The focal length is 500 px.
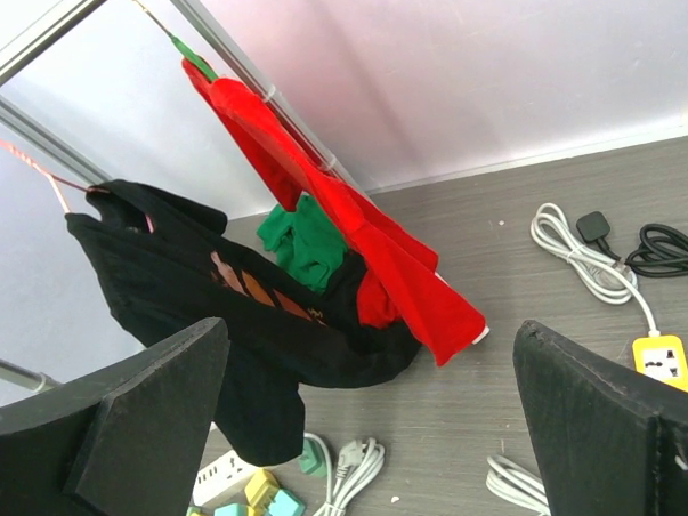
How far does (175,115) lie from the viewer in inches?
34.66

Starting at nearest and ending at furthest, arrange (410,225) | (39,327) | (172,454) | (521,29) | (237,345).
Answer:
(172,454) → (237,345) → (521,29) → (410,225) → (39,327)

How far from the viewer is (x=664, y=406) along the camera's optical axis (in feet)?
0.245

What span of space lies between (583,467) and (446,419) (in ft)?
1.879

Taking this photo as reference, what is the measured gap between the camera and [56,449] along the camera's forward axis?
0.073m

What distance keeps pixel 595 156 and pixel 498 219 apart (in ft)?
0.560

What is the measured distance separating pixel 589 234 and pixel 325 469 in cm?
47.7

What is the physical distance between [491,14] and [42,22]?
0.480 m

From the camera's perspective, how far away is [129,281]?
16.52 inches

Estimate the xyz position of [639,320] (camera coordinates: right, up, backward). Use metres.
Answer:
(0.359, -0.076, -0.572)

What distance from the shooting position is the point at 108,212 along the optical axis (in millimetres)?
609

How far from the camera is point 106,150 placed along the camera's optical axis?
989mm

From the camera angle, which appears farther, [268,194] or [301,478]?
[268,194]

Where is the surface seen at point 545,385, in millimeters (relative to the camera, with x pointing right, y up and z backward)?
(49, -31, -116)

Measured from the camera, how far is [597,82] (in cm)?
65.4

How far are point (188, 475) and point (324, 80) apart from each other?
2.299ft

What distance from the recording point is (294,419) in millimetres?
494

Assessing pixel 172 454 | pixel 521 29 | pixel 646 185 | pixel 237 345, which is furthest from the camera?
pixel 646 185

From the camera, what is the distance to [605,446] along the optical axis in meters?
0.084

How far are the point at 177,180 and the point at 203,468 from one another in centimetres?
57.0

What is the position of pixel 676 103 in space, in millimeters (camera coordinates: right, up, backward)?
(463, 216, -658)

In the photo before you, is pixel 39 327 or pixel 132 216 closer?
pixel 132 216

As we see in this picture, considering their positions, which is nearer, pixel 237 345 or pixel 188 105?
pixel 237 345
